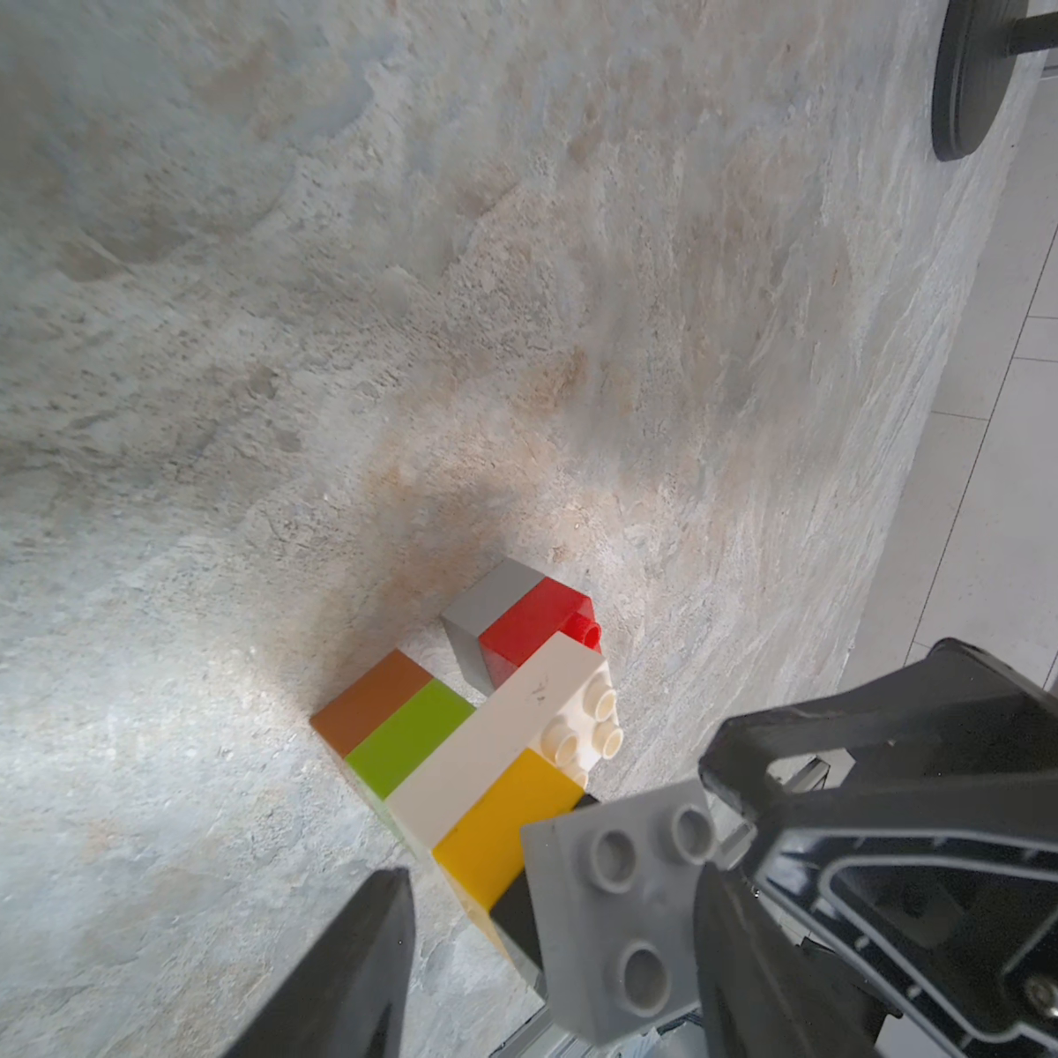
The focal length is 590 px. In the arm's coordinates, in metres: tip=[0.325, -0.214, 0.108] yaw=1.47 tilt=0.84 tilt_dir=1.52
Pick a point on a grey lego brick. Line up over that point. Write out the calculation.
Grey lego brick: at (613, 861)
Going straight down, the gripper lands at: (287, 661)
Gap right in the image: about 0.014 m
Gap up in the image: about -0.007 m
Image right, in the arm's axes = (cos(yaw), sin(yaw)) = (cos(1.47), sin(1.47)) = (0.101, 0.995)
Image up, in the arm's axes = (-sin(yaw), cos(yaw)) = (-0.995, 0.101)
Move = gap right * image right + gap up * image up = 0.014 * (0.101, 0.995) + (-0.007) * (-0.995, 0.101) = (0.008, 0.013) m
Target = tip + move = (0.325, -0.214) + (0.008, 0.013) = (0.333, -0.201) m
Distance to move = sqrt(0.008^2 + 0.013^2) = 0.015 m
Lined up already (within 0.02 m)? 0.015 < 0.02, so yes
